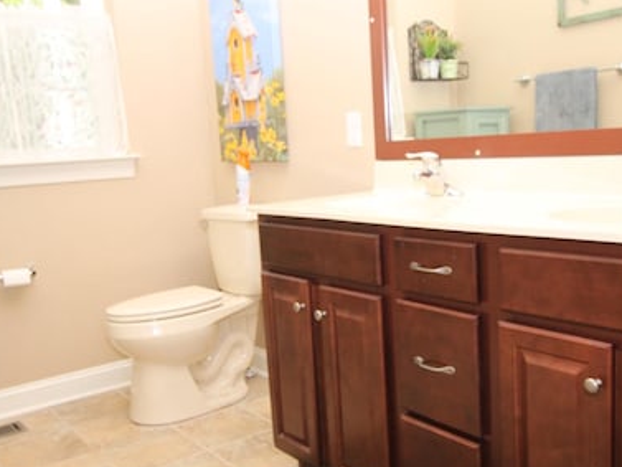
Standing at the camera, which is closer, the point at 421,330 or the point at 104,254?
the point at 421,330

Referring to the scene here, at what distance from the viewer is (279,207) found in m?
2.10

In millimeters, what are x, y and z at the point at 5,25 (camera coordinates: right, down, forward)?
(-1189, -809, 2847)

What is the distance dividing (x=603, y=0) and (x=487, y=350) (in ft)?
3.08

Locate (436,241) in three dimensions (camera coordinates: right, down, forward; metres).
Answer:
(0.28, 0.02, 1.57)

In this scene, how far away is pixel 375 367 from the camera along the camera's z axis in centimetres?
180

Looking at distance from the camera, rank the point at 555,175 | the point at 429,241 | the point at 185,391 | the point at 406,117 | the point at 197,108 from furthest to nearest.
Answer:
the point at 197,108, the point at 185,391, the point at 406,117, the point at 555,175, the point at 429,241

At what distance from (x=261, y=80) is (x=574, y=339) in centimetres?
194

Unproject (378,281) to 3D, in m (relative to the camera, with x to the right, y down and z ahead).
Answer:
(0.17, 0.12, 1.75)

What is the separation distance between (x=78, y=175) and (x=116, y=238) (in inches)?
12.6

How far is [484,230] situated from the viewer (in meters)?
1.45

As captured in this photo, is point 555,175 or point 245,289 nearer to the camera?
point 555,175

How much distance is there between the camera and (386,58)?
2.34 metres

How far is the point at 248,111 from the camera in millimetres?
3046

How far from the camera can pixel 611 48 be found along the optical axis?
1.77 meters

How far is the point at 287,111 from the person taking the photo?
9.26 feet

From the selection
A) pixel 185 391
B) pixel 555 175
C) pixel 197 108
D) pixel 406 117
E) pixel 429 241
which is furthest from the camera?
pixel 197 108

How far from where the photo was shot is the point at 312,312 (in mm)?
1996

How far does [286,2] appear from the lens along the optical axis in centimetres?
274

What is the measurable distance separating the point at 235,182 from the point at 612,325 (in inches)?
87.0

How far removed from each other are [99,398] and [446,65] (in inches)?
79.5

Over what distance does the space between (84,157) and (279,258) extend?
1333 mm
